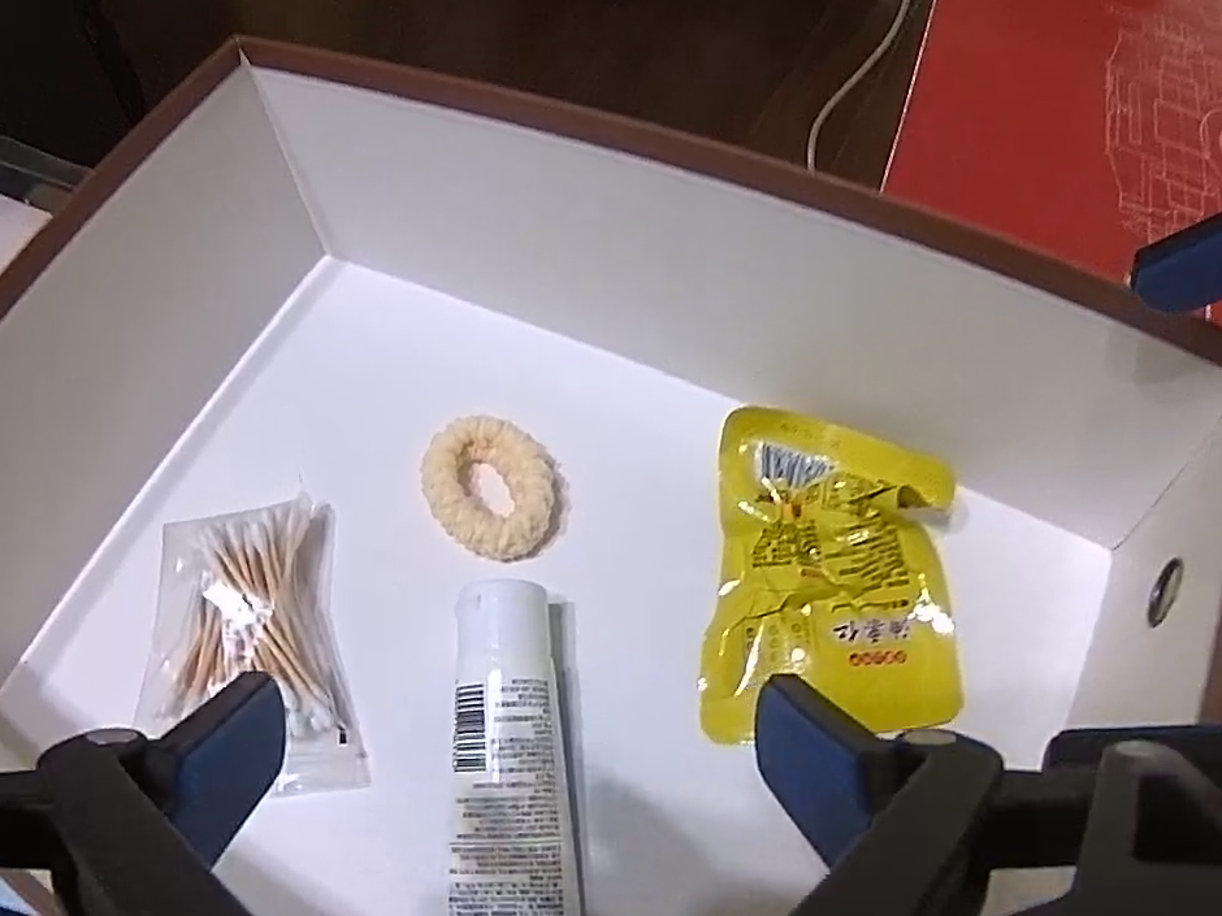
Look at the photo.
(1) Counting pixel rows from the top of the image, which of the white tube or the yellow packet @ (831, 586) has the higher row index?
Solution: The white tube.
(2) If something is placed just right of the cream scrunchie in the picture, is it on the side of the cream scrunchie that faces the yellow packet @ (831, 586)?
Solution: Yes.
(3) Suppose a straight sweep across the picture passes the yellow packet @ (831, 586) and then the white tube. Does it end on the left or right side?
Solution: Left.
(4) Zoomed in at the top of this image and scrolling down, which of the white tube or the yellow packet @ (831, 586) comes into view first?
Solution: The yellow packet.
